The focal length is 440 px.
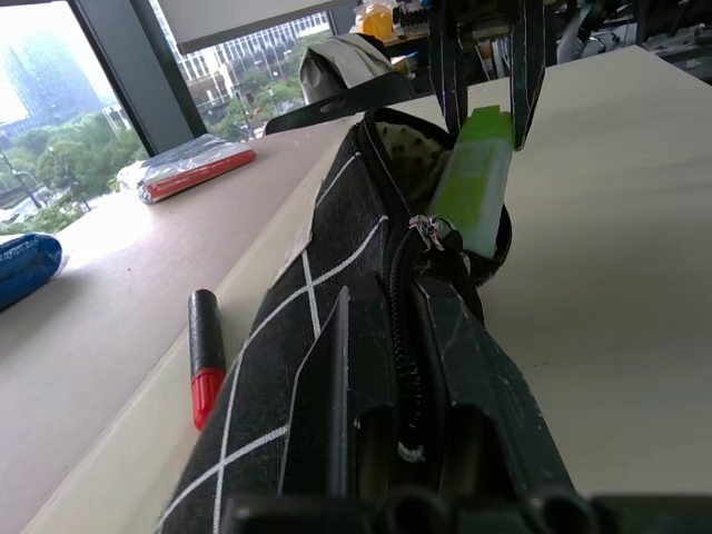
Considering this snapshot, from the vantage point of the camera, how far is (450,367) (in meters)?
0.066

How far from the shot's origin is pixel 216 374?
0.759 ft

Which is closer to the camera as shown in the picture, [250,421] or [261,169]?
[250,421]

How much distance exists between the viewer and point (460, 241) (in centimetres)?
11.7

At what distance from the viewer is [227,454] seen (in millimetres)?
123

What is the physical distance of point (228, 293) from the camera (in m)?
0.317

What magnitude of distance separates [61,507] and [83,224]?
1.633 feet

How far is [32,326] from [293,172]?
0.955ft

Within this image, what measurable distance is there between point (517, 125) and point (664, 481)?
152 millimetres

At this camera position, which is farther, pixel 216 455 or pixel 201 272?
pixel 201 272

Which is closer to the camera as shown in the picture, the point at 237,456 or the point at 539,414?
the point at 539,414

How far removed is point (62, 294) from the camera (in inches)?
15.89

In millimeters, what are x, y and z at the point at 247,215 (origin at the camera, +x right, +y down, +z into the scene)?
(-105, -57, 435)

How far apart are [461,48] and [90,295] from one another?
35.3 cm

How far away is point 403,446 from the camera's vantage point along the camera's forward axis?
0.068 meters

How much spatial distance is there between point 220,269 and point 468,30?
0.243 meters

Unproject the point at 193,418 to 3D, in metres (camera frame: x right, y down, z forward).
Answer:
(-0.081, 0.073, 0.222)

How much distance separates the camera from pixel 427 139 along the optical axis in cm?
18.2

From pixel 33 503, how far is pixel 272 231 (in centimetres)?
24.2

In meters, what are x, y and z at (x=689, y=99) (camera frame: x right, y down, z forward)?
(0.284, -0.148, 0.369)

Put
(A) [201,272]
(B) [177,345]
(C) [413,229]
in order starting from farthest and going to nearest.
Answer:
(A) [201,272] → (B) [177,345] → (C) [413,229]

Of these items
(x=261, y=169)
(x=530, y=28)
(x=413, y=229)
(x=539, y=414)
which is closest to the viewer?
(x=539, y=414)

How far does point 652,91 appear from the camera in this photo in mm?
406
